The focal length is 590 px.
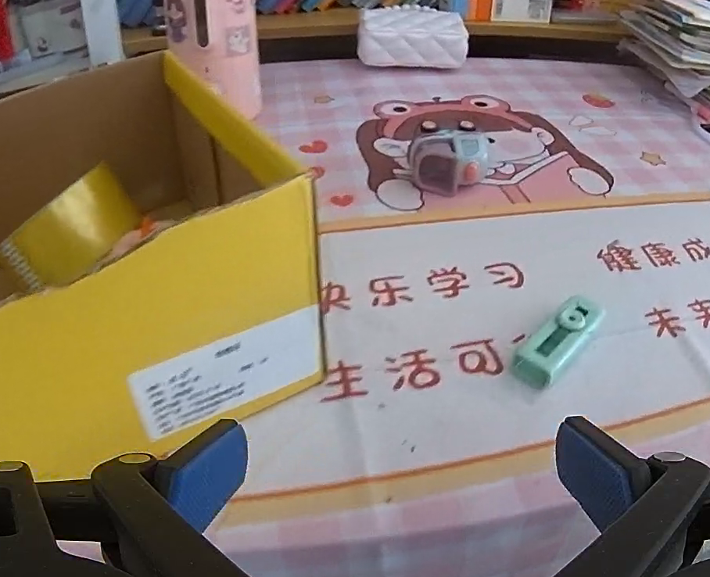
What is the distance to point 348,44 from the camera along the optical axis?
2.270ft

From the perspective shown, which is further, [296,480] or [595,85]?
[595,85]

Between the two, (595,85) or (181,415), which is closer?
(181,415)

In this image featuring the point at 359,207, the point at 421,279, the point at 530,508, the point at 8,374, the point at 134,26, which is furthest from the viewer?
the point at 134,26

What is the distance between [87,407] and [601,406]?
0.801 feet

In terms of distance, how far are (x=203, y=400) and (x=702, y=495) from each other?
0.21 meters

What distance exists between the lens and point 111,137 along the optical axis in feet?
1.20

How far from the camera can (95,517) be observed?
8.5cm

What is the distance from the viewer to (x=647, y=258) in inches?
14.68

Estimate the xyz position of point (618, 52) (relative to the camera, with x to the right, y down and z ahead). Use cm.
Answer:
(37.1, -33.9, 72.3)

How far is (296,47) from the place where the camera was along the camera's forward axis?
69.6 centimetres

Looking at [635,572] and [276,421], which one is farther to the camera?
[276,421]

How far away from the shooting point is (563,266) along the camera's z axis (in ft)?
1.20

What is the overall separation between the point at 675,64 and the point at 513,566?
0.57 m

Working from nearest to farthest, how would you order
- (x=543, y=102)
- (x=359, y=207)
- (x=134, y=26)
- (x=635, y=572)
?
(x=635, y=572)
(x=359, y=207)
(x=543, y=102)
(x=134, y=26)

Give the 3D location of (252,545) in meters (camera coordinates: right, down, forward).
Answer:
(-0.045, 0.107, 0.226)

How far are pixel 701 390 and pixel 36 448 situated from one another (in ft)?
1.10

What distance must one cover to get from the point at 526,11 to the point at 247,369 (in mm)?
657

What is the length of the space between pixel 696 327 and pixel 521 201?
16.4 cm

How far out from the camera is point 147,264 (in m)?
0.20

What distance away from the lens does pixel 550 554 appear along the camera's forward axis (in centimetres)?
22.3

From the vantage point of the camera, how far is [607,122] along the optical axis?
0.55 meters

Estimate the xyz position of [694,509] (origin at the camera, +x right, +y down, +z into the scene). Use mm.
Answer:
(51, 34, 74)
